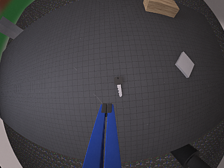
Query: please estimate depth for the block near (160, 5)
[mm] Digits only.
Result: 169
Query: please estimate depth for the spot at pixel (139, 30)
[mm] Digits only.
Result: 210
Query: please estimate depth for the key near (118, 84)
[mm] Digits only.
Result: 200
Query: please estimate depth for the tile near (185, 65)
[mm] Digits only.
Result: 183
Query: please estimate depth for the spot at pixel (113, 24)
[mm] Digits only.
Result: 218
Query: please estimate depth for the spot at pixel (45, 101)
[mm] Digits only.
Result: 218
